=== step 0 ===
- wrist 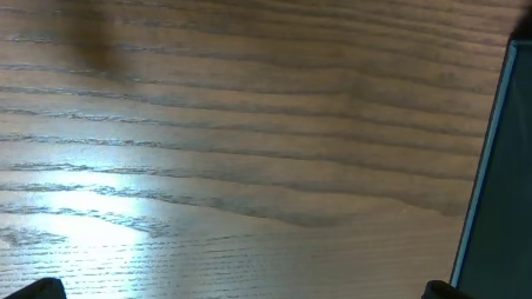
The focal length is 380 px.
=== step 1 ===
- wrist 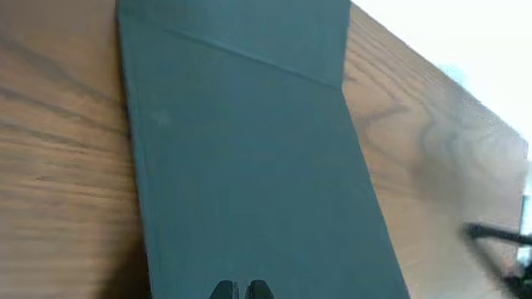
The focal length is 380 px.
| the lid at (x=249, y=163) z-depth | 8.4 inches. |
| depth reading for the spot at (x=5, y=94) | 6.0 inches. |
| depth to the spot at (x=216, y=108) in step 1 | 8.4 inches. |
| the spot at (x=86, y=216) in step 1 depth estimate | 7.1 inches. |
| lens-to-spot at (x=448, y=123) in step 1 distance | 20.4 inches. |
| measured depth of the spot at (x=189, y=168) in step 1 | 7.2 inches. |
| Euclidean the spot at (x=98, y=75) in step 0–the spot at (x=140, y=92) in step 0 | 0.7 inches. |
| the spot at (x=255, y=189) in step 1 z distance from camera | 8.1 inches. |
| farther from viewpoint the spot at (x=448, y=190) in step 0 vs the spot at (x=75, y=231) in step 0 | The spot at (x=448, y=190) in step 0. |
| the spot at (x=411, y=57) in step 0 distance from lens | 7.3 inches. |
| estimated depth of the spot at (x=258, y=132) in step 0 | 6.9 inches. |
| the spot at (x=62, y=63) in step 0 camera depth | 5.7 inches. |
